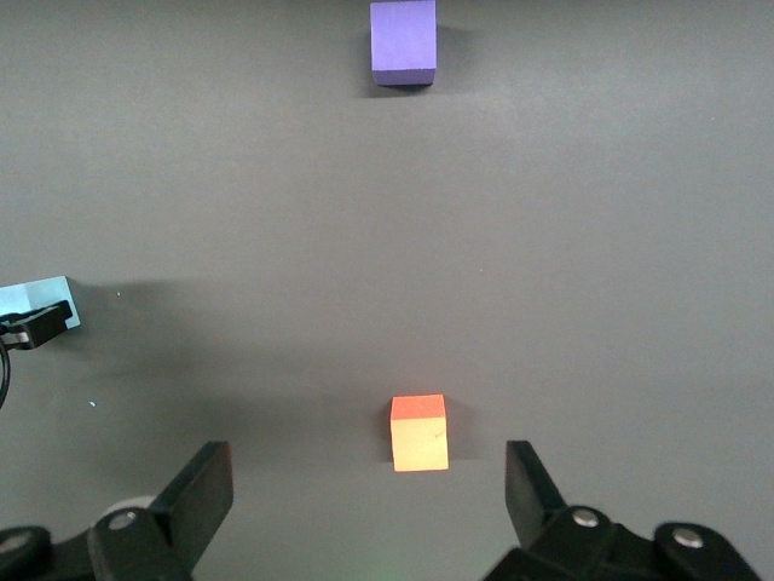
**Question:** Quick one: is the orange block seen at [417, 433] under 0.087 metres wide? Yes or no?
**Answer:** Yes.

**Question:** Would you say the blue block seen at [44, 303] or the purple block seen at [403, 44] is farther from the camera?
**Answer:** blue block

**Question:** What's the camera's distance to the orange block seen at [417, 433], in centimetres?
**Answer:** 51.4

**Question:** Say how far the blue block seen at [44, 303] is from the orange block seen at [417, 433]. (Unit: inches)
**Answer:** 17.4

